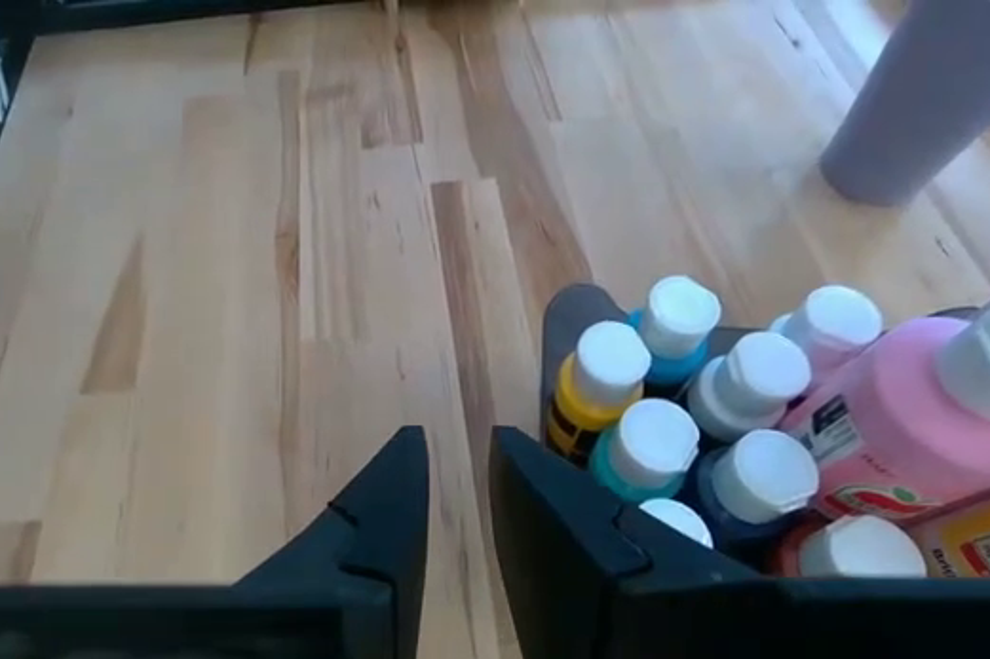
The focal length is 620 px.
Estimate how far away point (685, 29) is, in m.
0.48
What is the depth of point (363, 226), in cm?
39.5
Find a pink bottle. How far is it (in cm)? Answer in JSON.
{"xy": [899, 420], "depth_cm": 17.3}
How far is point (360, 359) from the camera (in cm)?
34.7
